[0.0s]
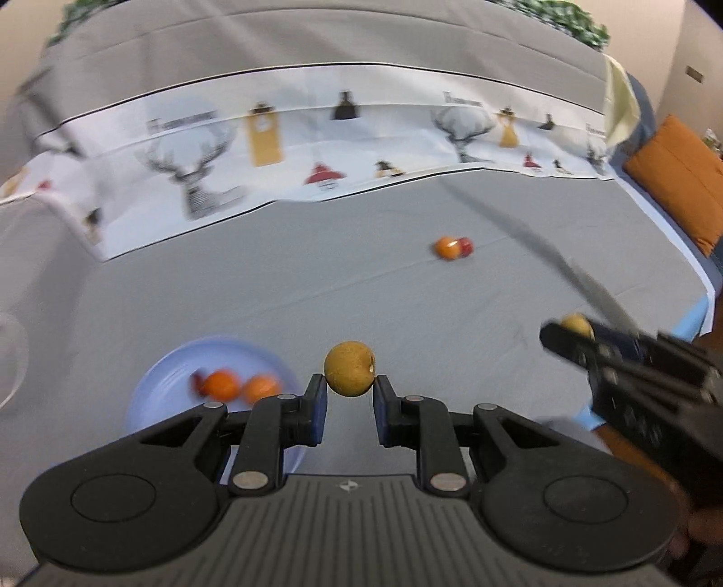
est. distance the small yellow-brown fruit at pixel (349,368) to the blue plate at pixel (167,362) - 283 mm
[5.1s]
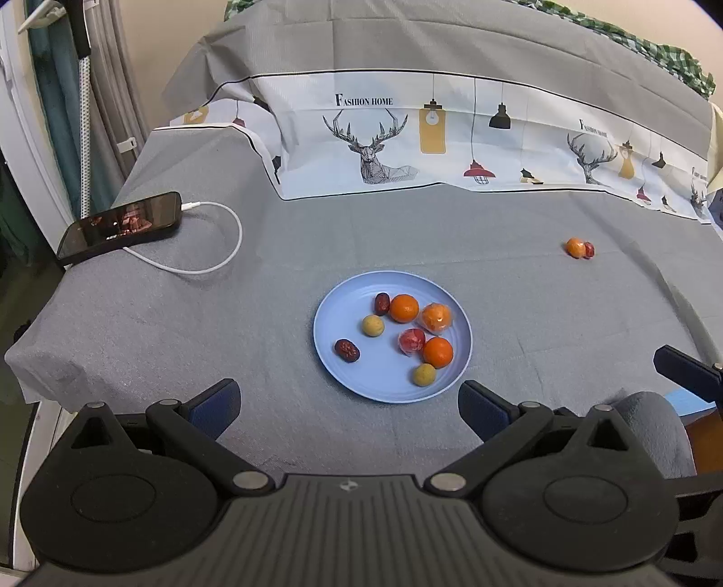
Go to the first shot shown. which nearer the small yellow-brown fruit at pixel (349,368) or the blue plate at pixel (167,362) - The small yellow-brown fruit
